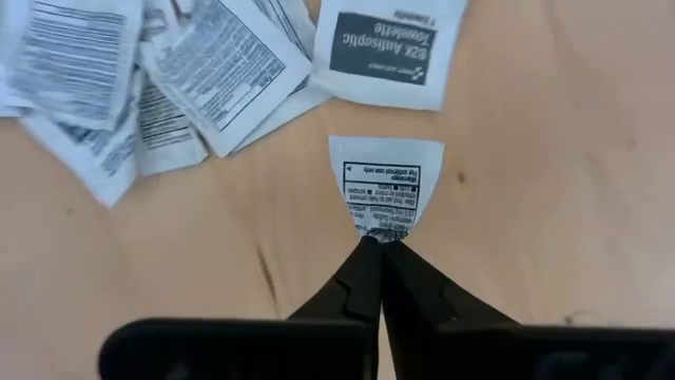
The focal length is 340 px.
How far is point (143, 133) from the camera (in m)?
0.124
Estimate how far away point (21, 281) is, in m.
0.135
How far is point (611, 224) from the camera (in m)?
0.126
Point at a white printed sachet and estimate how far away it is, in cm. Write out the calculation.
Pixel: (385, 38)
Edges: (316, 42), (451, 56)
Size in pixels = √((451 − 316)² + (56 − 42)²) = 136 px
Physical size ≈ 4.6 cm
Depth = focal length × physical size / size in pixels = 340 × 4.6 / 136 = 11.5 cm
